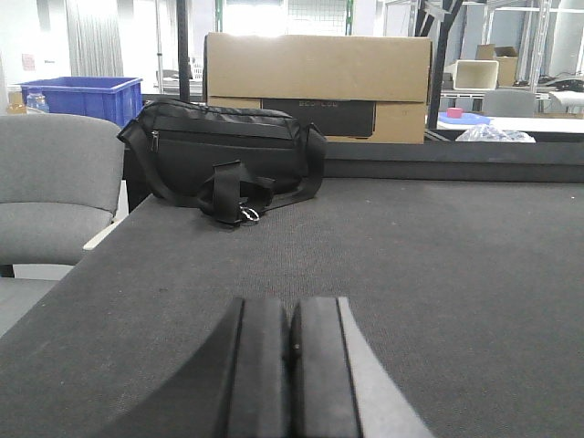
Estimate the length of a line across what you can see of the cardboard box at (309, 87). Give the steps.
True size ≈ 45.3 cm
Endpoints: (204, 85), (428, 91)
Size in pixels = sqrt((428 - 204)^2 + (91 - 85)^2) = 224 px
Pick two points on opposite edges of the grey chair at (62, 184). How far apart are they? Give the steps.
True size ≈ 38.5 cm
Endpoints: (62, 115), (62, 264)
Size in pixels = 264 - 115 = 149 px
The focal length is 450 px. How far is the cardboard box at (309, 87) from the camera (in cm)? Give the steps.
Depth = focal length * true size / size in pixels = 450 * 45.3 / 224 = 91.0 cm
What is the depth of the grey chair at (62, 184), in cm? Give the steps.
Depth = focal length * true size / size in pixels = 450 * 38.5 / 149 = 116.3 cm
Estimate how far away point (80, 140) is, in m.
1.163
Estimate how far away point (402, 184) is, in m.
0.896
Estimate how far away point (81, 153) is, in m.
1.164
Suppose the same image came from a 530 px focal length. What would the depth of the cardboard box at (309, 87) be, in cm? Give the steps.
Depth = focal length * true size / size in pixels = 530 * 45.3 / 224 = 107.2 cm
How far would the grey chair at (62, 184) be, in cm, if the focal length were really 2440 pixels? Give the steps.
Depth = focal length * true size / size in pixels = 2440 * 38.5 / 149 = 630.5 cm
